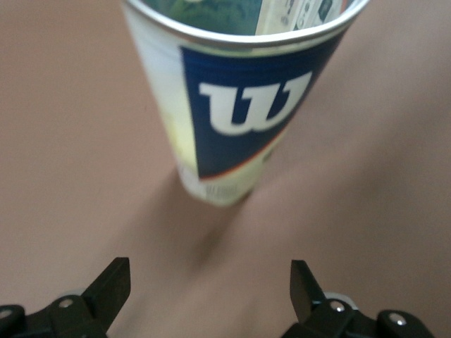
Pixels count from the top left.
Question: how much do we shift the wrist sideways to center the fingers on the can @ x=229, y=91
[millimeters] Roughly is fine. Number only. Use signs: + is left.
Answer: -11

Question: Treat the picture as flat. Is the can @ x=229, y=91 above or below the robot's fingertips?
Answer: above

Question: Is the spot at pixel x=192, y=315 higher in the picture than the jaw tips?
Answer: no

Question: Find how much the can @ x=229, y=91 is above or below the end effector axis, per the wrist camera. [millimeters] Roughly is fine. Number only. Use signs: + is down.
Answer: -97

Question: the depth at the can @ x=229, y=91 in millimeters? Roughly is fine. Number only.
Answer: 99

